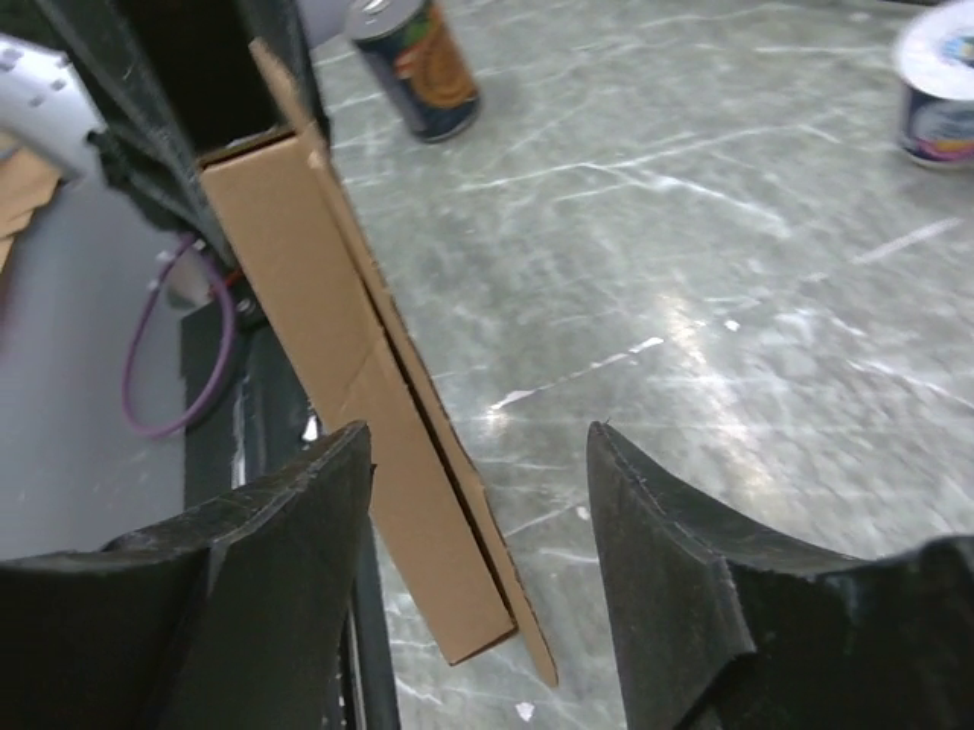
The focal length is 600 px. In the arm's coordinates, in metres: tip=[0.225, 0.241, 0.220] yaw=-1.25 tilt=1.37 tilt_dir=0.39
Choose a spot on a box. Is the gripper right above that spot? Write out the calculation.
Box: at (276, 193)
Going straight down, the gripper lands at: (623, 565)
Offset right in the picture ≈ -0.048 m
Offset up in the picture ≈ 0.064 m
Picture right, in the arm's axes = (cos(yaw), sin(yaw)) = (cos(-1.25), sin(-1.25)) = (0.315, -0.949)
Picture up, in the arm's axes = (-sin(yaw), cos(yaw)) = (0.949, 0.315)
Move = offset right × picture right + offset up × picture up = -0.048 × (0.315, -0.949) + 0.064 × (0.949, 0.315) = (0.046, 0.066) m
Goal = tip + move = (0.225, 0.241) + (0.046, 0.066) = (0.271, 0.307) m
Length of the move = √(0.046² + 0.066²) = 0.080 m
Lined up (within 0.02 m)? 0.080 ≥ 0.02, so no
